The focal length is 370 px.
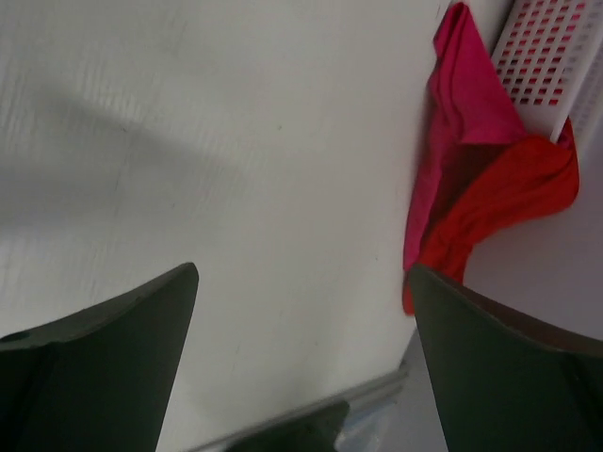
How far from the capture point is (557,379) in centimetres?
6.2

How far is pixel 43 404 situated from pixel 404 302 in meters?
0.483

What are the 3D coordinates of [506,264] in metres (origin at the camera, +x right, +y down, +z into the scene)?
(0.331, 0.054, 0.593)

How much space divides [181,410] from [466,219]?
39.6 centimetres

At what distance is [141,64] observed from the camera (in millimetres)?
169

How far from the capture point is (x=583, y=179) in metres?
0.554

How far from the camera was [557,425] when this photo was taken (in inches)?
2.56

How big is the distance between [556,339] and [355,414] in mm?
523

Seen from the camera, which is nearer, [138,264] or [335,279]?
[138,264]

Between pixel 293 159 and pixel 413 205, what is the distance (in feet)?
0.663

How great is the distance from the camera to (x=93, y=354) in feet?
0.259

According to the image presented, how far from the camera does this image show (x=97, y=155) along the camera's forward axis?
0.555 feet

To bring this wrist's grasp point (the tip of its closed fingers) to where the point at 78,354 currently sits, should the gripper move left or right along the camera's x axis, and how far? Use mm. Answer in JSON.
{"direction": "left", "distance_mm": 44}

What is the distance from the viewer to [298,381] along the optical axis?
375mm

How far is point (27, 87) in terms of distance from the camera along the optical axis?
0.143 meters

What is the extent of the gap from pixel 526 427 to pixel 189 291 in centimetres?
11.5

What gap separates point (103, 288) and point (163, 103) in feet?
0.333

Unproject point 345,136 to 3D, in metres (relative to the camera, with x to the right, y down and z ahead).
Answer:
(0.034, -0.075, 0.289)

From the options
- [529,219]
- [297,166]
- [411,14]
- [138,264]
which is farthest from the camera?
[529,219]

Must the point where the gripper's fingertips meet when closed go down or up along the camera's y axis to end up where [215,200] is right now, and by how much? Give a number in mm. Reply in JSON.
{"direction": "up", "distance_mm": 36}

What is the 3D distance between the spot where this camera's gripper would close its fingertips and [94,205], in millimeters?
106

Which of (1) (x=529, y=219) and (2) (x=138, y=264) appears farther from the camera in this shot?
(1) (x=529, y=219)

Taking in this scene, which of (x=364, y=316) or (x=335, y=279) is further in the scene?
(x=364, y=316)

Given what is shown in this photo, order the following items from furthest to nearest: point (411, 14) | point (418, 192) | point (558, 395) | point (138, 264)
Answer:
1. point (418, 192)
2. point (411, 14)
3. point (138, 264)
4. point (558, 395)

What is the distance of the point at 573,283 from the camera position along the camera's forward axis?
541 mm

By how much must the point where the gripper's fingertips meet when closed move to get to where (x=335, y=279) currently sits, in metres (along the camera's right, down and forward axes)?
(0.033, 0.029, 0.206)

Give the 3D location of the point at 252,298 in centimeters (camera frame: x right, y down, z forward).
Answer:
(-3.8, 5.1, 28.0)
